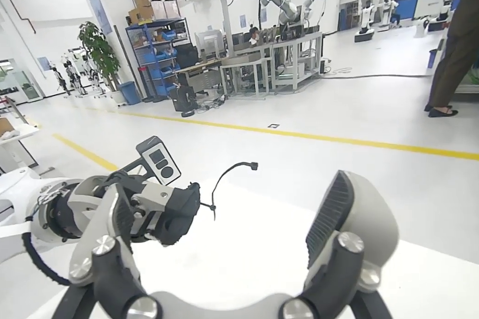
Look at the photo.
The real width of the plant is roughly 0.51 meters.
